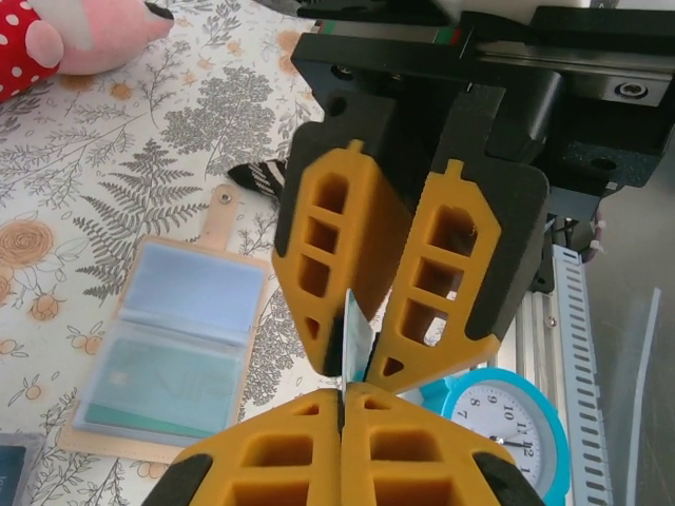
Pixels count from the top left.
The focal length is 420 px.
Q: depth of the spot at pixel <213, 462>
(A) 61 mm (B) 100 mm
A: A
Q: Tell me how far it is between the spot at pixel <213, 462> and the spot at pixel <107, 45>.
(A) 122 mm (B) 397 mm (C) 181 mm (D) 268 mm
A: B
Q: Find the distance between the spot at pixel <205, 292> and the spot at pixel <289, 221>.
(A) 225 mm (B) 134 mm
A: A
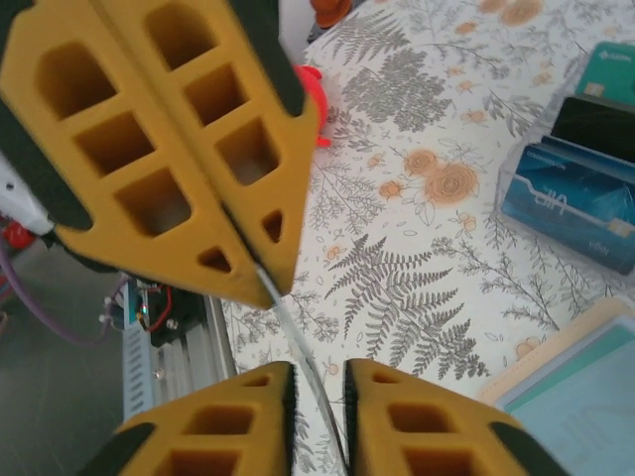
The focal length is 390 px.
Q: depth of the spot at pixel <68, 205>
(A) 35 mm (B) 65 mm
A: B
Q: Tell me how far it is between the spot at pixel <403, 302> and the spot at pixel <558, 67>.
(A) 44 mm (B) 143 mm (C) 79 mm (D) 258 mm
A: D
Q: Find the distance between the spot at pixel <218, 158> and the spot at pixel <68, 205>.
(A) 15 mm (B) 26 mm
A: B
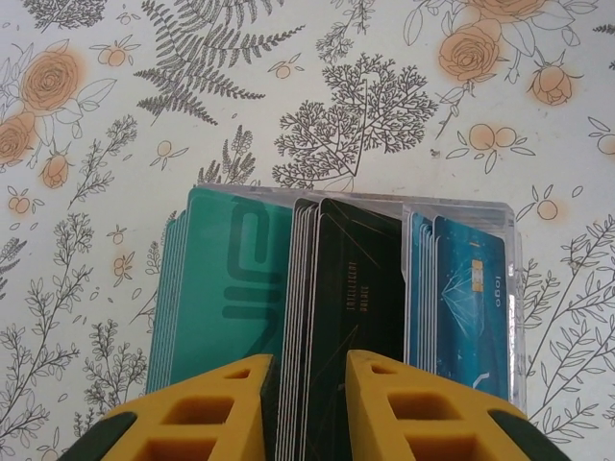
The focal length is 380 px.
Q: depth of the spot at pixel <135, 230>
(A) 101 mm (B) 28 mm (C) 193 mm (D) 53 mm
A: C
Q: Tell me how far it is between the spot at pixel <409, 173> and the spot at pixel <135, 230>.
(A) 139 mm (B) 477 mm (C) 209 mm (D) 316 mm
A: A
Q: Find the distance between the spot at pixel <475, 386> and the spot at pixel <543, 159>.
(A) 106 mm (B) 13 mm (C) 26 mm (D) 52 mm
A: A
